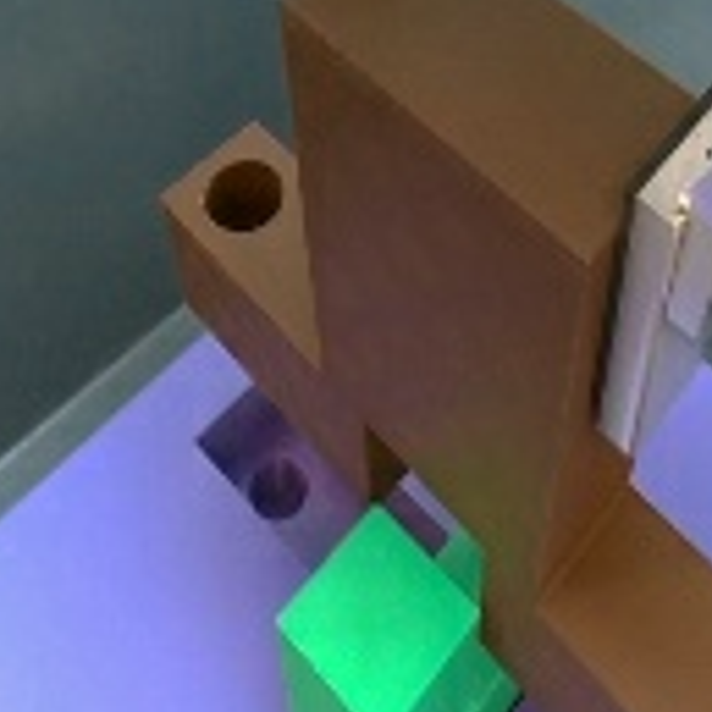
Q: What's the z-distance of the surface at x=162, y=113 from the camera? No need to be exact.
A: 34 cm
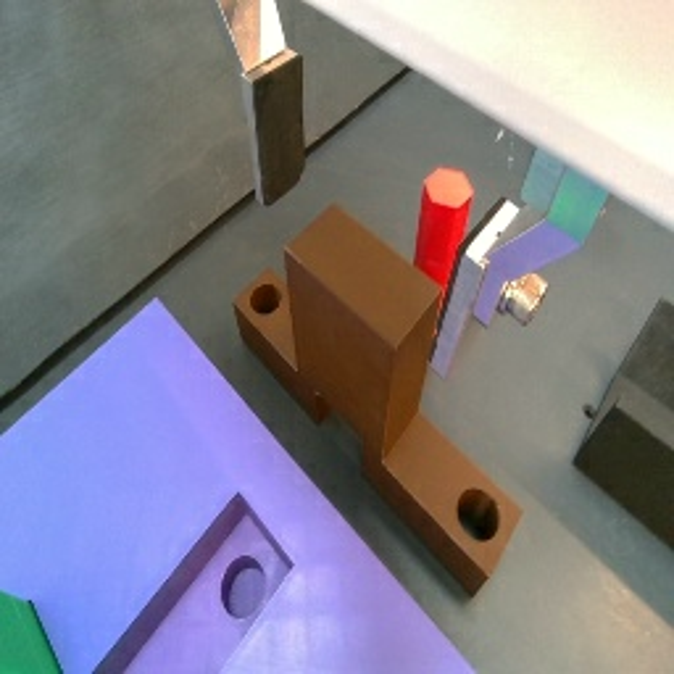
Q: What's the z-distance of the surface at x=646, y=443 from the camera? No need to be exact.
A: 19 cm
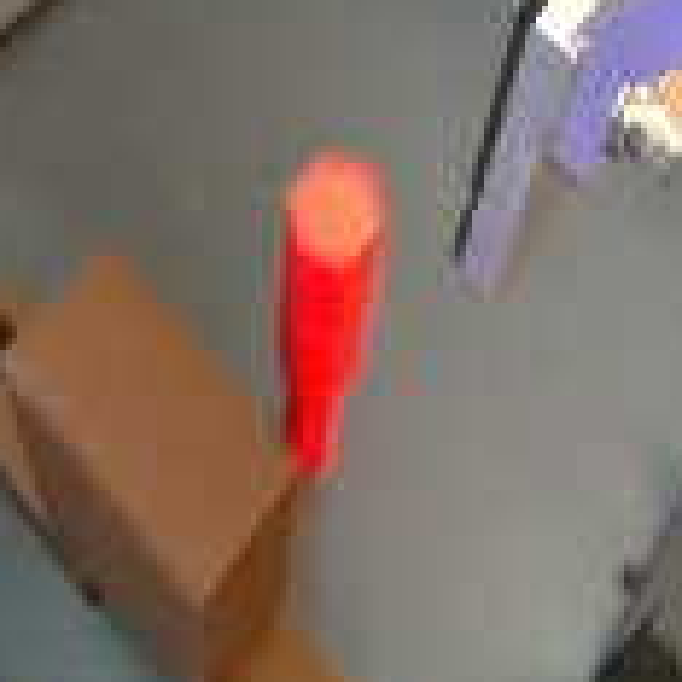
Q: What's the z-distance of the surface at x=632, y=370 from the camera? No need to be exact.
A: 32 cm
